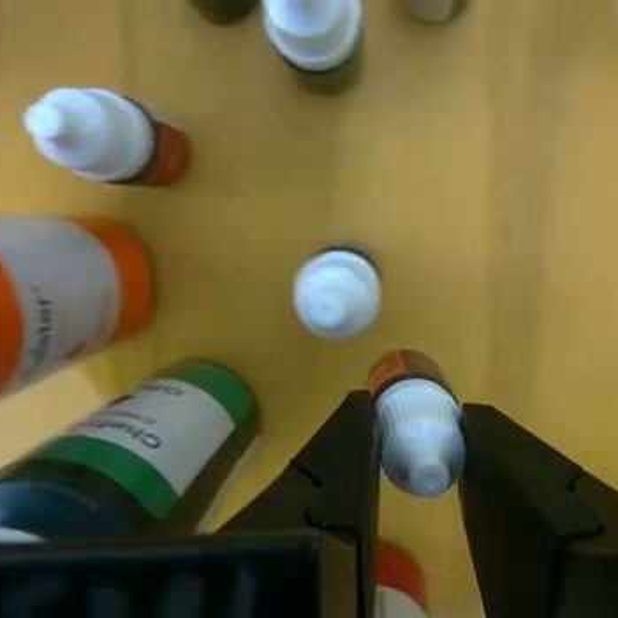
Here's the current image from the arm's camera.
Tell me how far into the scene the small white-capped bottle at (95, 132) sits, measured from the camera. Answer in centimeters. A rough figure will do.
10 cm

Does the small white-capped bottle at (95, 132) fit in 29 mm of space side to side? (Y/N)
Y

